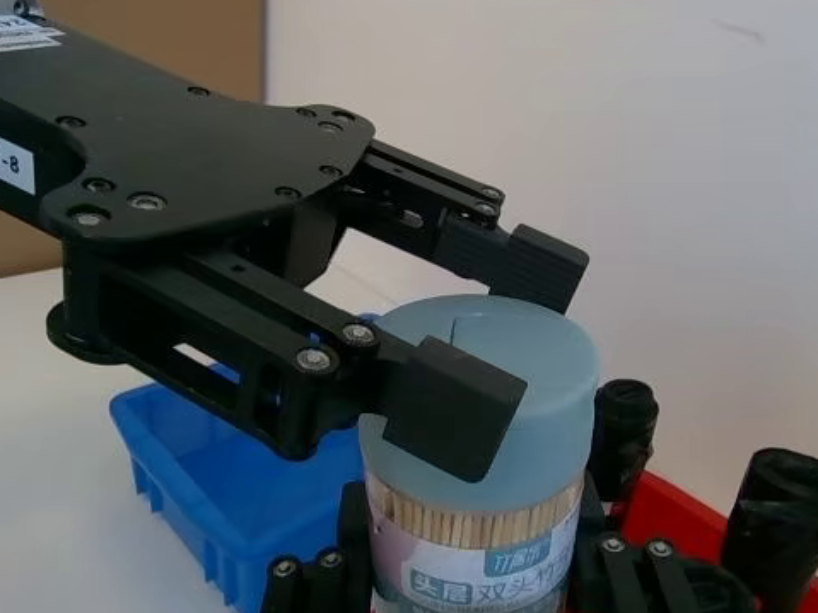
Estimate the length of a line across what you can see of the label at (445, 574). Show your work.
Real size ≈ 3.8 cm
Opposite edges: (379, 577), (568, 571)
Apparent size = √((568 - 379)² + (577 - 571)²) = 189 px
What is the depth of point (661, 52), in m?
0.482
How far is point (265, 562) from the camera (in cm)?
36.9
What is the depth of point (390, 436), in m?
0.117
